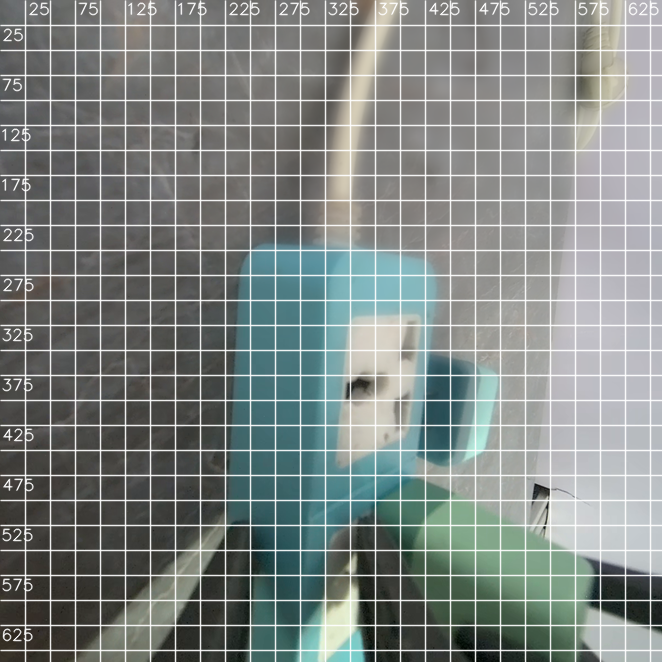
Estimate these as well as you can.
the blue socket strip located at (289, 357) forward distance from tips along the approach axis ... 0.9 centimeters.
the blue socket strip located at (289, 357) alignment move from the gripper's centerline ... Left 0.1 centimeters, up 4.5 centimeters.
